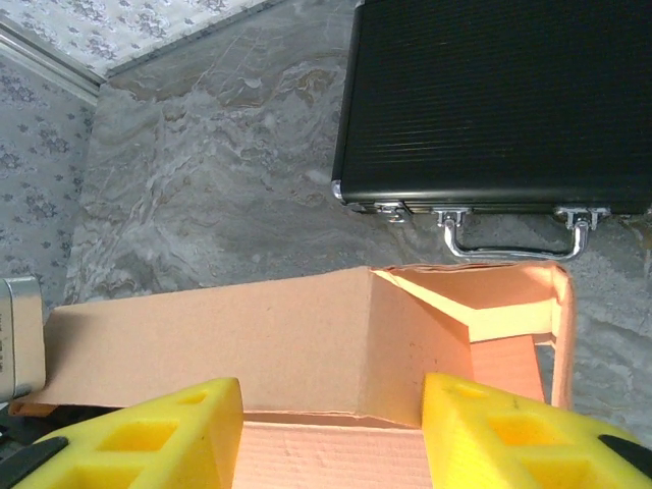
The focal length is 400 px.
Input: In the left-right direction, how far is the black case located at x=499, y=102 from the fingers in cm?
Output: 13.0 cm to the right
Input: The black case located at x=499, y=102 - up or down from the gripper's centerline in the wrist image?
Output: Up
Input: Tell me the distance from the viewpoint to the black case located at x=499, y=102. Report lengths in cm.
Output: 29.9 cm
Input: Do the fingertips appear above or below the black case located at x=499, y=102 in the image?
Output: Below
